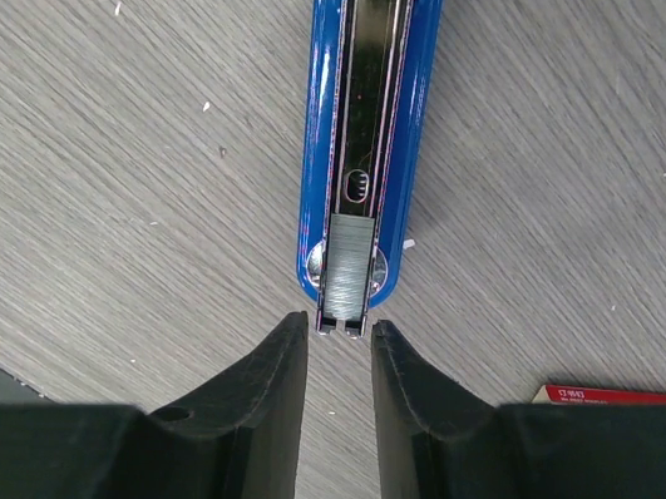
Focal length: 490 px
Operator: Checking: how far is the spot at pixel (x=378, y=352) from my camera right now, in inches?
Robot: approx. 4.5 inches
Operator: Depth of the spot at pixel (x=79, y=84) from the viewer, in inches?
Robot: approx. 6.1 inches
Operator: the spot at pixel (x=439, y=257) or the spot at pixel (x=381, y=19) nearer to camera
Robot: the spot at pixel (x=381, y=19)
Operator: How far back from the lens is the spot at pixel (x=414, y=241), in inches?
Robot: approx. 6.8 inches
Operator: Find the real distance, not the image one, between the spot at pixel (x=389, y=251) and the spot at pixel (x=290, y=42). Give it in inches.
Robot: approx. 2.6 inches
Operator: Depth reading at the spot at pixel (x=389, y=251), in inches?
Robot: approx. 5.8 inches
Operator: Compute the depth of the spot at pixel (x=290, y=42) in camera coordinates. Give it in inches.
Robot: approx. 5.6 inches
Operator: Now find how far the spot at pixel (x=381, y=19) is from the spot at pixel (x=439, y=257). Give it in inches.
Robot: approx. 3.5 inches
